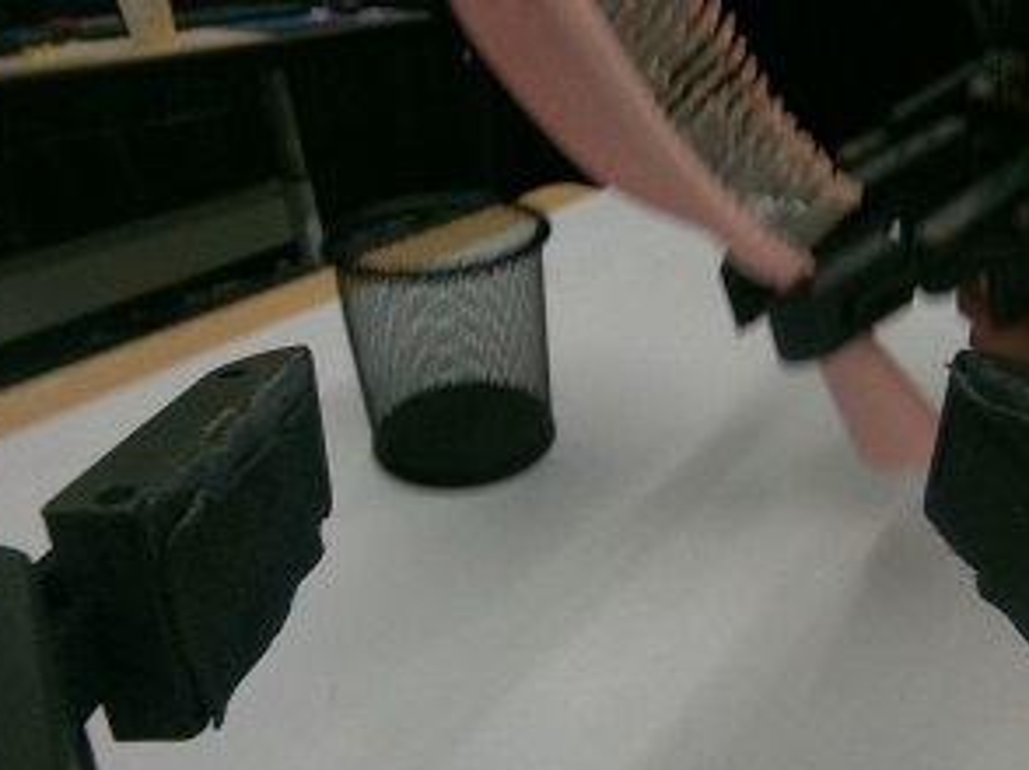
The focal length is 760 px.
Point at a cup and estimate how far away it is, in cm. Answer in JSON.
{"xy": [470, 271], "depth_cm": 26.4}
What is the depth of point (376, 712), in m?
0.224
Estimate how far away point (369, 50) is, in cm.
124.4
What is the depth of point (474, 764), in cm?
20.8
